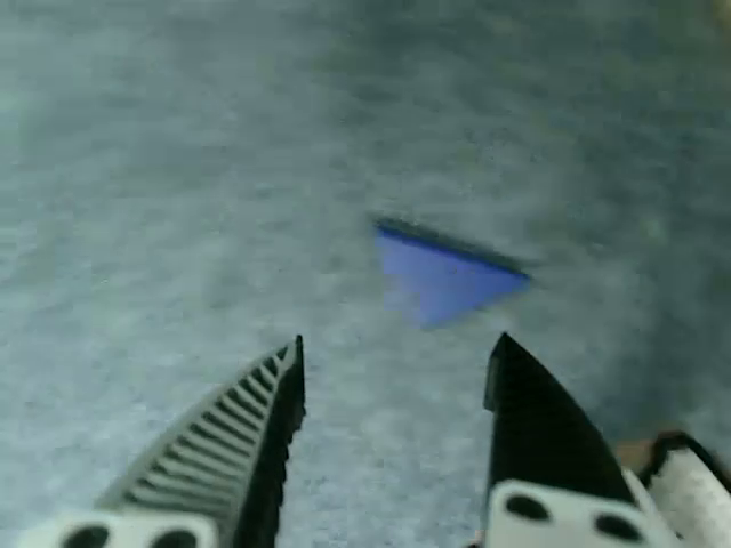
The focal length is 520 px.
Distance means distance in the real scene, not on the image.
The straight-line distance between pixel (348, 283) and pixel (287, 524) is 13.8 cm.
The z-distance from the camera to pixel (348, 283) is 21.1 cm.
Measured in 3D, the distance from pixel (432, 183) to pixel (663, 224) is 9.2 cm.
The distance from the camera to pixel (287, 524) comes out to 26.4 cm.
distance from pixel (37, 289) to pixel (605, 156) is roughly 23.2 cm
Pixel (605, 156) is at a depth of 19.4 cm.
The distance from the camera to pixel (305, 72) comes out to 18.4 cm.
